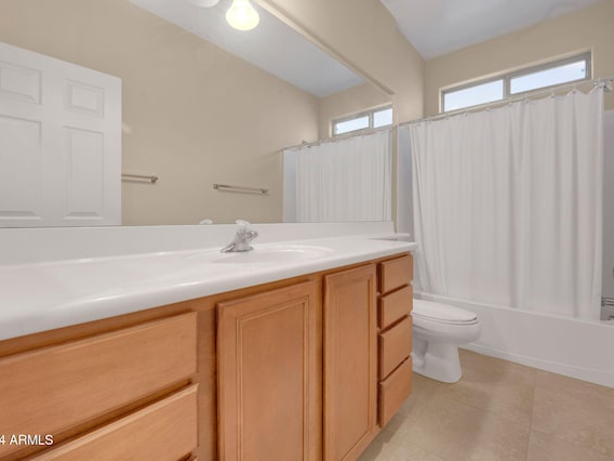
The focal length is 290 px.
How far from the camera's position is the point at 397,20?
8.16 feet

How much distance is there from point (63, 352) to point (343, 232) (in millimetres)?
1627

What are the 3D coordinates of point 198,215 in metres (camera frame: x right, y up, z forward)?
(-0.43, 0.06, 1.18)

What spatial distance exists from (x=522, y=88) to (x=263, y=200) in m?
2.75

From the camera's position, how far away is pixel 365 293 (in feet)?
3.53

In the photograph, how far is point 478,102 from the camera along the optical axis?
2768 mm

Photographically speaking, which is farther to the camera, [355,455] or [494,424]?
[494,424]

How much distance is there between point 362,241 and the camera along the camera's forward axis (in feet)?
5.05

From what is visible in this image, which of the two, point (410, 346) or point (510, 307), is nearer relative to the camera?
point (410, 346)

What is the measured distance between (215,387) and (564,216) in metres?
2.36

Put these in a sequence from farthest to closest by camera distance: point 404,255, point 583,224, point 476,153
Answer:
point 476,153, point 583,224, point 404,255

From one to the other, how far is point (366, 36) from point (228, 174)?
1.71 m

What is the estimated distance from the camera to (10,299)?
48 centimetres

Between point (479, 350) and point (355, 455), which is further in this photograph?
point (479, 350)

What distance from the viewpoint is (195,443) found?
1.94 ft

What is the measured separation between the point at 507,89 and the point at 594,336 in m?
2.21

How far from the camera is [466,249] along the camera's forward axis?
2.28m

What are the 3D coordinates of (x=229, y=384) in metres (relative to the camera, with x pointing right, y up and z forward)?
(-0.17, -0.35, 0.66)

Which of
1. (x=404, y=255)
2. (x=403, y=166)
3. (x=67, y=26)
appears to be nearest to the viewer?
(x=67, y=26)

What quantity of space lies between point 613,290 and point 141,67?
127 inches

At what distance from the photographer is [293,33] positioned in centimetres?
158

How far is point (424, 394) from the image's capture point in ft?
5.39

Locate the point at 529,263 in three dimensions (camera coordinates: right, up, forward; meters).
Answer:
(1.63, -0.24, 2.01)
